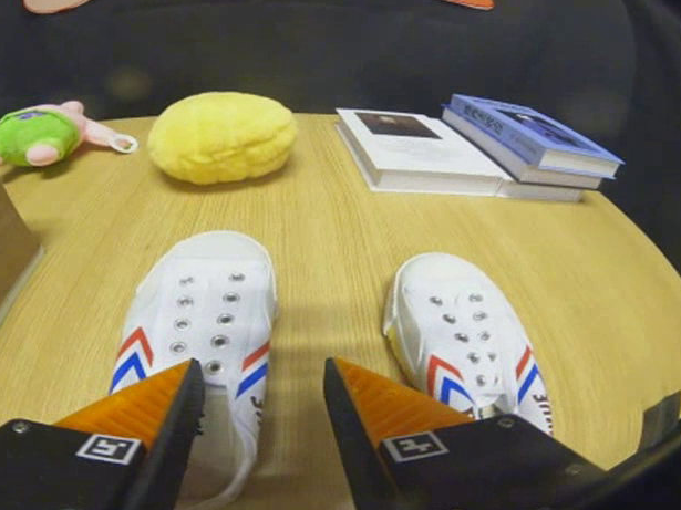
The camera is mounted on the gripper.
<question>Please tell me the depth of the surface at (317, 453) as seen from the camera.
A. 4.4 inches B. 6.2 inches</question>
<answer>B.</answer>
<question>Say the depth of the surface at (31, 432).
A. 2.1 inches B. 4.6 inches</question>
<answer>A.</answer>
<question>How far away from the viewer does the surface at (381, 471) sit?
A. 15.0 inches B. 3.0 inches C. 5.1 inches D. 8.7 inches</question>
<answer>B.</answer>
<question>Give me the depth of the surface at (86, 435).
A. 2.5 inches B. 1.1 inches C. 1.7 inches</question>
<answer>A.</answer>
